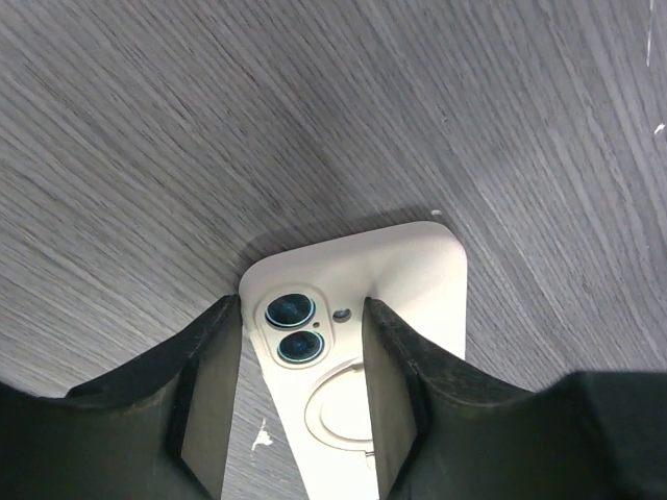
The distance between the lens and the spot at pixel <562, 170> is fifteen centimetres.
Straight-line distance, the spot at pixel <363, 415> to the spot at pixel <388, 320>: eight centimetres.
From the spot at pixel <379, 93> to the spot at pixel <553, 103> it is five centimetres.
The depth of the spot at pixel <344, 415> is eighteen centimetres.
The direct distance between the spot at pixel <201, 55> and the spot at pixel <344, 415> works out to fourteen centimetres.
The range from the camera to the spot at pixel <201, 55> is eleven centimetres.
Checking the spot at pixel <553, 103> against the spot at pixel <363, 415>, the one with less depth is the spot at pixel <553, 103>.
